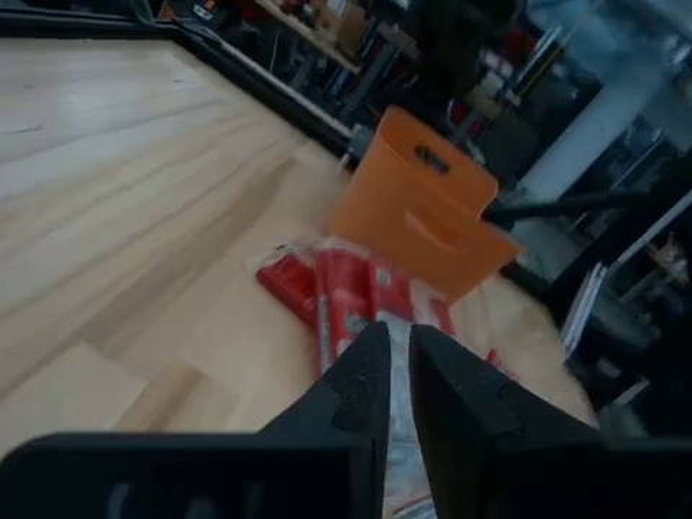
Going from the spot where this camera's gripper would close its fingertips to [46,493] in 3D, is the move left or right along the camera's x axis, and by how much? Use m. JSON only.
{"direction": "left", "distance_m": 0.036}

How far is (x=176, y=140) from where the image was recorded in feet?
1.462

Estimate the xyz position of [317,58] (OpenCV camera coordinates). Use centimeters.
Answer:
(-18.7, -134.6, 313.3)

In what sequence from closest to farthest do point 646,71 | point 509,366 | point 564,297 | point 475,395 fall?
point 475,395
point 509,366
point 564,297
point 646,71

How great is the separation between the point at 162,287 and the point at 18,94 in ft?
0.668

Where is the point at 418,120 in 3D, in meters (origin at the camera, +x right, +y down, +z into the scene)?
(0.102, -0.195, 0.652)

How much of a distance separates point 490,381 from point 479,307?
54.3 cm

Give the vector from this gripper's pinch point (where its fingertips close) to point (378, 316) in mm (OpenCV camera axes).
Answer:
(9, 20, 217)

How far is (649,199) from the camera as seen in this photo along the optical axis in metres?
0.665

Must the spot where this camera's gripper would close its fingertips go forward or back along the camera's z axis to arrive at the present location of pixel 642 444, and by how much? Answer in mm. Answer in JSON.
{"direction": "back", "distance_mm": 75}

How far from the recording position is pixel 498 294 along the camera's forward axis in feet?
2.248

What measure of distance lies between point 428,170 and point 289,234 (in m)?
0.290

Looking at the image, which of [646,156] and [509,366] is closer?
[509,366]

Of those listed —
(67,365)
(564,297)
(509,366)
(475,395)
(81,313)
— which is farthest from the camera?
(564,297)

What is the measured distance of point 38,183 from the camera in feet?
0.954

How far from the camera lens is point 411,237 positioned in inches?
17.70

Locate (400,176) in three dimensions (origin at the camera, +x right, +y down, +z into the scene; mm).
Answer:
(49, -75, 425)

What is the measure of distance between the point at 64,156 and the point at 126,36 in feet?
1.050

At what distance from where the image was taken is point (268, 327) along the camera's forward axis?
31.6 cm

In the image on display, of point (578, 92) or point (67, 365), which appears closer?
point (67, 365)

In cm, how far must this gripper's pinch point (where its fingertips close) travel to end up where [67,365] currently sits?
17.2

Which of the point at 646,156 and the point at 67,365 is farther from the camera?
the point at 646,156

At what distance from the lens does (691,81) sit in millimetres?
3927

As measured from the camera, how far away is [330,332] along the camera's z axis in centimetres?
31.8

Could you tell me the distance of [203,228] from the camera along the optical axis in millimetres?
362

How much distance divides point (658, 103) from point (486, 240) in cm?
466.6

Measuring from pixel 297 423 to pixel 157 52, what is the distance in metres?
0.643
